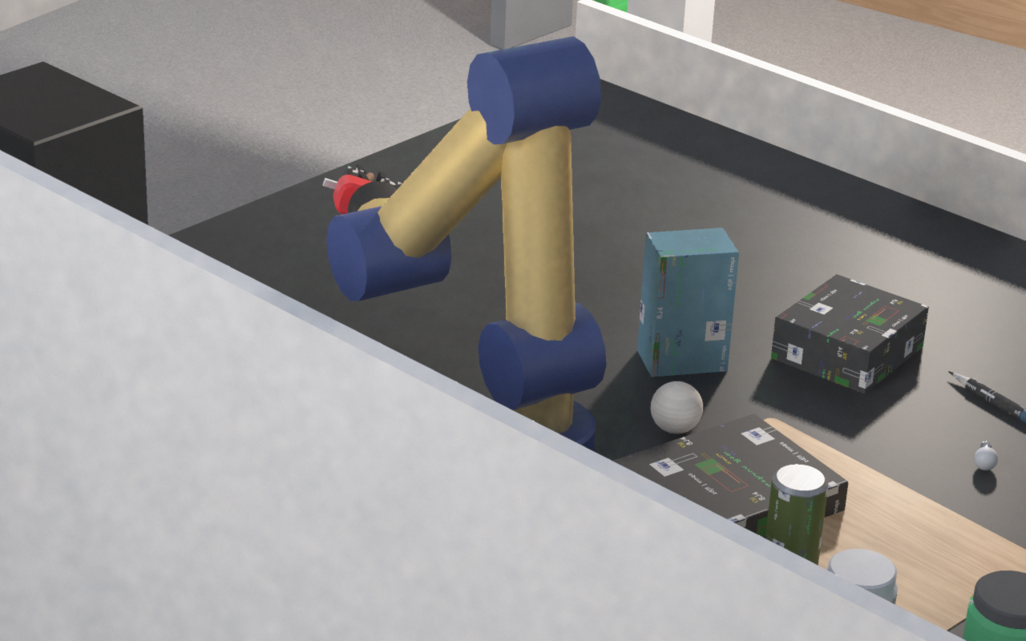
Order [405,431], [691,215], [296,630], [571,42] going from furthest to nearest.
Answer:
[691,215] > [571,42] > [296,630] > [405,431]

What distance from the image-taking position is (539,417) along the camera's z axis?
2347 millimetres

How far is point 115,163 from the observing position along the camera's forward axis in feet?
12.453

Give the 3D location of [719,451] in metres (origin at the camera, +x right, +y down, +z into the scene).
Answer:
(0.215, 0.137, 2.345)

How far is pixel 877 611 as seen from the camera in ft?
5.228

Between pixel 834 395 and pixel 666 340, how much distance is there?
19.8 cm

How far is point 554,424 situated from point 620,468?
61.1cm

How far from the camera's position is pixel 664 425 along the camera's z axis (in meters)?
2.419

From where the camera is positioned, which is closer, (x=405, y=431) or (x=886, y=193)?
(x=405, y=431)

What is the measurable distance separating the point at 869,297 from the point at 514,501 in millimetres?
913

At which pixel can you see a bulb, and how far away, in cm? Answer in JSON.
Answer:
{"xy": [986, 457], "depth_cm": 238.5}

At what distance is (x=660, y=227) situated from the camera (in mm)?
2879

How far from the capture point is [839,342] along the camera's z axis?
2.524 meters

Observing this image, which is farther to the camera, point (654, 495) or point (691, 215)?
point (691, 215)

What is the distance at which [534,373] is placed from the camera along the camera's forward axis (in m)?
2.296

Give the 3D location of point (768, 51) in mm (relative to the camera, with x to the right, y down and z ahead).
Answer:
(622, -656, 5478)

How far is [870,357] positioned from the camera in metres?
2.511

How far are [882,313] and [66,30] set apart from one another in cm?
328.7

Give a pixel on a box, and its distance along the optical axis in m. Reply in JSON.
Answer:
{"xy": [687, 301], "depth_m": 2.506}
